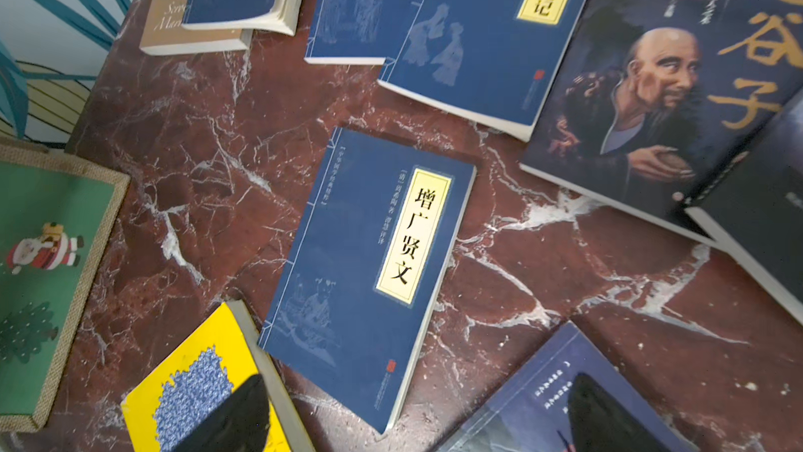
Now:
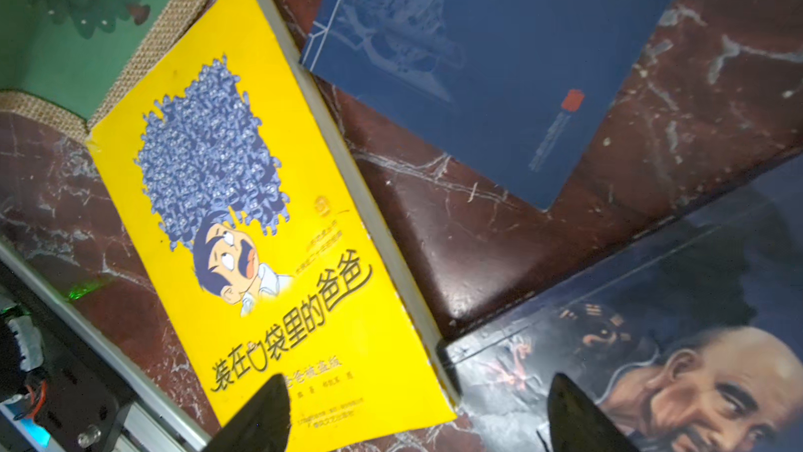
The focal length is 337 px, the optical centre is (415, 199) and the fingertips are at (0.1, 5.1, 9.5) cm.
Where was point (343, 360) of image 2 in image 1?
out of view
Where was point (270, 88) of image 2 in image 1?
[240, 365]
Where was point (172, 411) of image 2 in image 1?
out of view
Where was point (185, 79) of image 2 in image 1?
[190, 360]
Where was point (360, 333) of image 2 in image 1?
out of view
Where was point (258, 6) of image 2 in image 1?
[233, 317]
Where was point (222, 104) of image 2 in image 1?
[211, 375]
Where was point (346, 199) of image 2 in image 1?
[281, 435]
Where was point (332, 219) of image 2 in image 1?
[274, 448]
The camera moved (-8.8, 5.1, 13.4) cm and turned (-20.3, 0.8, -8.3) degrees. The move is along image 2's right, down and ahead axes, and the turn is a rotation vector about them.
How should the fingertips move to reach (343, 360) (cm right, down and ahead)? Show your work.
Match in image 1: out of view, so can't triangulate
Depth by eye ≈ 16.8 cm
Right of the camera ≈ -3.6 cm
Down from the camera ≈ 7.5 cm
Offset = (right, down, depth) − fingertips = (-3.6, 7.5, 16.8) − (0.1, 5.1, 9.5) = (-3.7, 2.4, 7.3) cm
Is that point where the fingertips would close? no
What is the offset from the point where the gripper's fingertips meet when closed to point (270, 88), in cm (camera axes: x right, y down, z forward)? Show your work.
Match in image 1: (240, 365)
Lens distortion: small, but non-square pixels can throw off triangulation
Depth by eye ≈ 16.1 cm
Right of the camera ≈ -6.9 cm
Down from the camera ≈ -4.9 cm
Offset = (right, down, depth) − fingertips = (-6.9, -4.9, 16.1) − (0.1, 5.1, 9.5) = (-7.0, -10.0, 6.6) cm
Is that point where the fingertips would close? no
